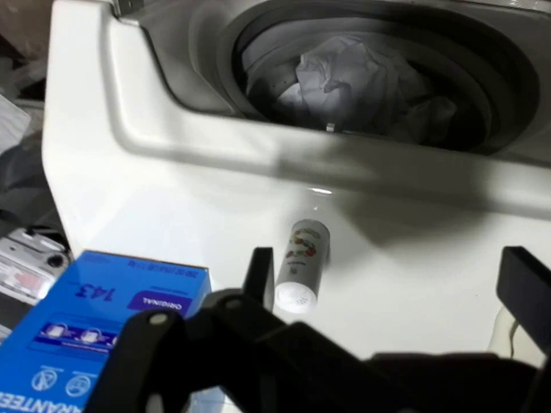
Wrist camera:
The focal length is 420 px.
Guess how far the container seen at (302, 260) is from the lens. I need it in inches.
About 15.1 in from the camera.
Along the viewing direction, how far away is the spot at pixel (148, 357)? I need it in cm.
About 9.5 cm.
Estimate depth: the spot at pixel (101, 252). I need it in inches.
It's 20.7 in away.
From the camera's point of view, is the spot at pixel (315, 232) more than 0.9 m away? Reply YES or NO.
NO
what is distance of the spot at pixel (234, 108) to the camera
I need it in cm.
It's about 50.5 cm away.
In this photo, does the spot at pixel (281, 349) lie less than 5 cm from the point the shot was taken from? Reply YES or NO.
NO
